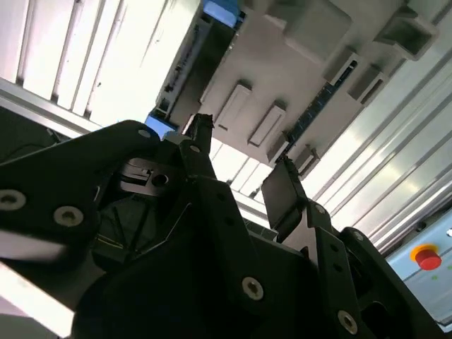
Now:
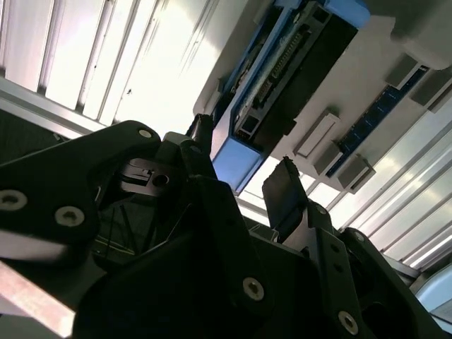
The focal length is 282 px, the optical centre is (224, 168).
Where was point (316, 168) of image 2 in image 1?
[268, 156]
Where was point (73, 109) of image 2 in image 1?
[48, 100]
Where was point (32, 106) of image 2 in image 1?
[12, 97]
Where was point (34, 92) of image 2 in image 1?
[13, 83]
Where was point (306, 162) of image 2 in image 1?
[258, 151]
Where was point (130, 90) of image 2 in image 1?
[100, 83]
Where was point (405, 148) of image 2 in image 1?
[351, 140]
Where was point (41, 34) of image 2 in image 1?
[18, 31]
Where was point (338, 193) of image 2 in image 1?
hidden
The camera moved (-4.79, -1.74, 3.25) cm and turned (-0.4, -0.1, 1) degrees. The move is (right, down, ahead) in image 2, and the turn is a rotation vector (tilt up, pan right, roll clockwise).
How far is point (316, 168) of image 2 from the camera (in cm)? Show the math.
Match in image 1: (268, 156)
Lens distortion: small
Without the rotation = (268, 156) rotated by (0.4, 0.1, -1) degrees = (268, 153)
Disparity in x = 268 − 316 = -48 px
Pixels from centre = 268 − 224 = 44 px
Depth = (focal length × move right − pixels from centre × move ahead) / disparity = (282 × (-4.79) − 44 × 3.25) / (-48) = (-1350.78 − 143) / (-48) = -1493.78 / (-48) = 31.1 cm
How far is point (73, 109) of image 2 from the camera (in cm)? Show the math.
Match in image 1: (48, 100)
Lens distortion: small
Without the rotation = (48, 100) rotated by (0.4, 0.1, -1) degrees = (47, 101)
Disparity in x = 47 − 73 = -26 px
Pixels from centre = 47 − 224 = -177 px
Depth = (focal length × move right − pixels from centre × move ahead) / disparity = (282 × (-4.79) − (-177) × 3.25) / (-26) = (-1350.78 − (-575.25)) / (-26) = -775.53 / (-26) = 29.8 cm
